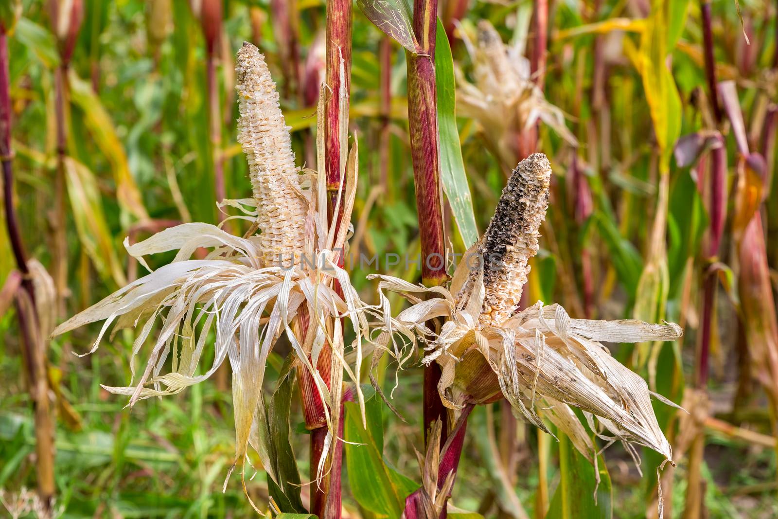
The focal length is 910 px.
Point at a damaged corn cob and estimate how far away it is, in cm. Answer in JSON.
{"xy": [246, 285], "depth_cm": 66.9}
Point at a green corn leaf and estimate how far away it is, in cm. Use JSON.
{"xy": [452, 142], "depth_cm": 77.1}
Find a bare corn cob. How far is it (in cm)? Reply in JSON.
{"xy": [269, 160], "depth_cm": 66.4}
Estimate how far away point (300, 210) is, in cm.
68.5
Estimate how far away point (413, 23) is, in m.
0.670
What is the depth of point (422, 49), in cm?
66.0
